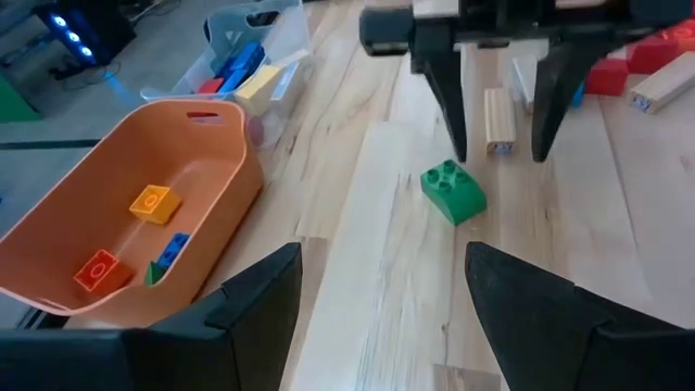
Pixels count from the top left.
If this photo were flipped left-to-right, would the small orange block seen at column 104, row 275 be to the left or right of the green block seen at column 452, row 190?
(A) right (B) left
(A) right
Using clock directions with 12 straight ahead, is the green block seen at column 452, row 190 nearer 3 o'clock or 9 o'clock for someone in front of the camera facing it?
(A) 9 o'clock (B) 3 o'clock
(A) 9 o'clock
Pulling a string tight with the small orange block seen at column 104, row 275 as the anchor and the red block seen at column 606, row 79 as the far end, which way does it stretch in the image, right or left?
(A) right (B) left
(A) right
